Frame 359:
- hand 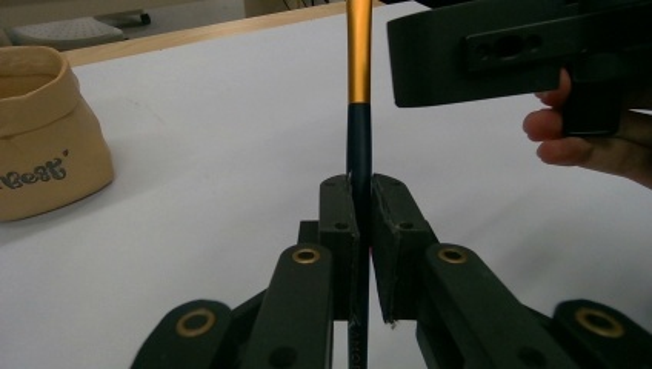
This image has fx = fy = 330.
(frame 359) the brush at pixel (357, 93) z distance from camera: 9.3 cm.
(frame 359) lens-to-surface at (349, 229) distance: 7.1 cm.
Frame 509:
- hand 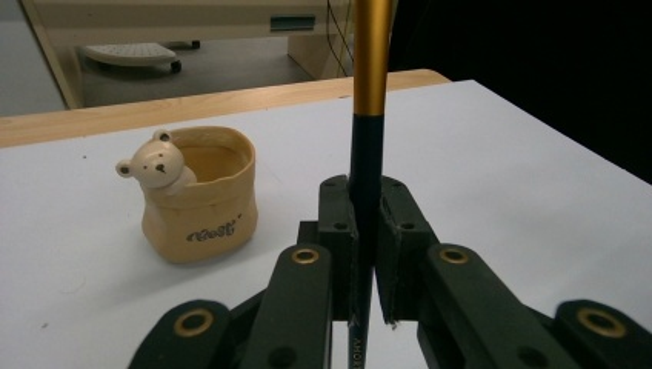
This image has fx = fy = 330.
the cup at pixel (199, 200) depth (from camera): 21.2 cm.
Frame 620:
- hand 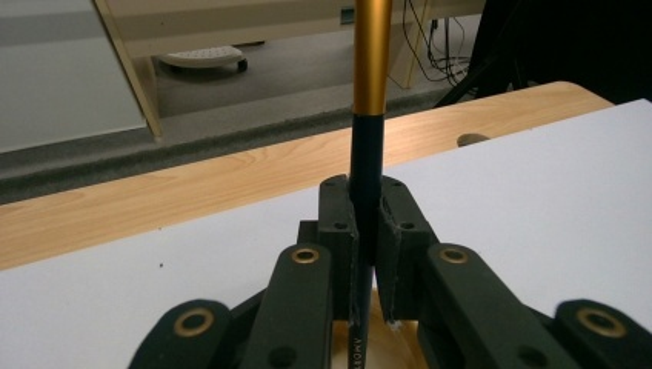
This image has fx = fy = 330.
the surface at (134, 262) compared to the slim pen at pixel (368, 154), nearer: The slim pen at pixel (368, 154).
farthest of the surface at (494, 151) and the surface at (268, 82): The surface at (268, 82).
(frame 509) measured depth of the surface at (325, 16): 148.3 cm.
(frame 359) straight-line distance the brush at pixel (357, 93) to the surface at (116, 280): 17.1 cm.
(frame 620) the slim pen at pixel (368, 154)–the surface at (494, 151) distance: 30.9 cm.
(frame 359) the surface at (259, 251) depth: 19.9 cm.
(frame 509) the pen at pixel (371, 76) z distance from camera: 8.0 cm.
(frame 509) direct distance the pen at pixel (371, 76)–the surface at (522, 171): 39.4 cm.
